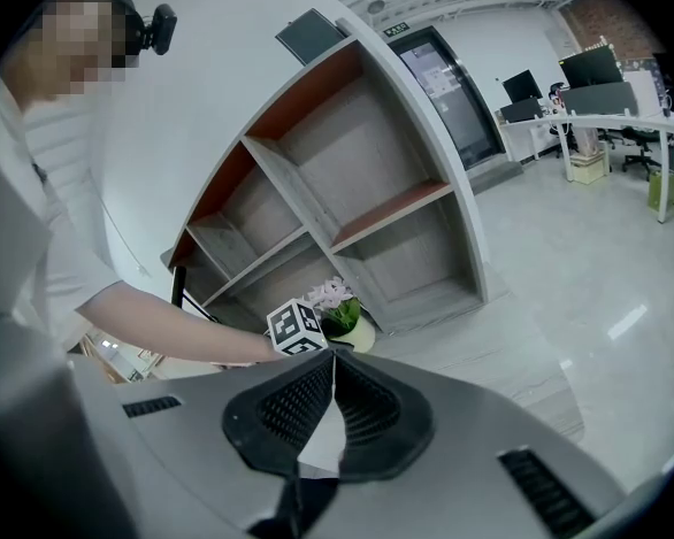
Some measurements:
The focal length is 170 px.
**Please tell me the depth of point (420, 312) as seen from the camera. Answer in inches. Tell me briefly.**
Depth: 16.8 inches.

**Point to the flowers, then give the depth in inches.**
(336, 302), 15.5 inches

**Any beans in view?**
No.

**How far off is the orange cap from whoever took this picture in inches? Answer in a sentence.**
No orange cap in view, so I can't say.

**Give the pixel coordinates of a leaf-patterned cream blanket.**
There isn't a leaf-patterned cream blanket in this view.

